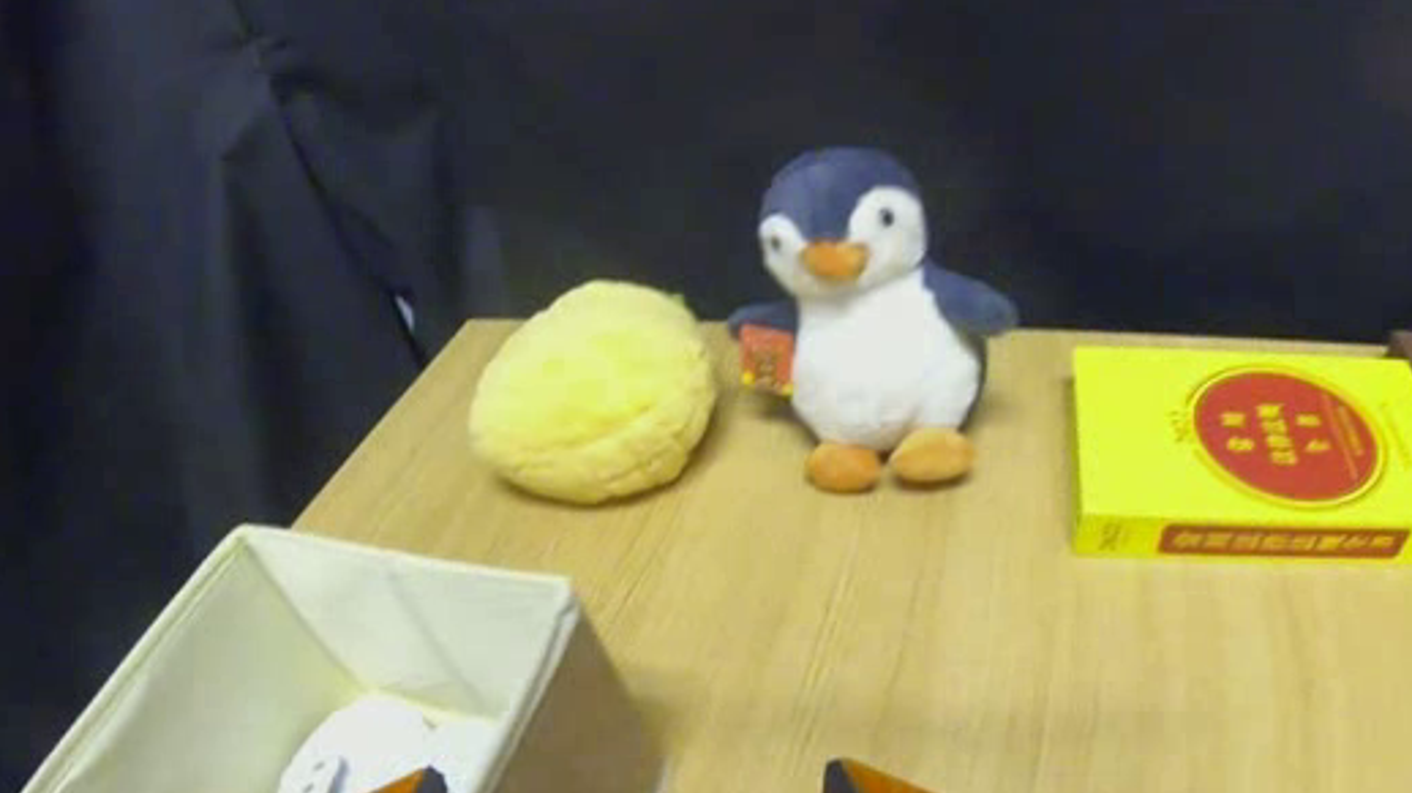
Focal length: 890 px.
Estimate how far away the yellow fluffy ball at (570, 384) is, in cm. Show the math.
Real span ≈ 15.0 cm
Opposite edges: (490, 356), (706, 432)
Span in pixels = √((706 − 490)² + (432 − 356)²) = 229 px
Distance from the camera = focal length × real span / span in pixels = 890 × 15.0 / 229 = 58.3 cm
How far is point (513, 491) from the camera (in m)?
0.65
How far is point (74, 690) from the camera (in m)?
0.85
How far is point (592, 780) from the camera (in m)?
0.33
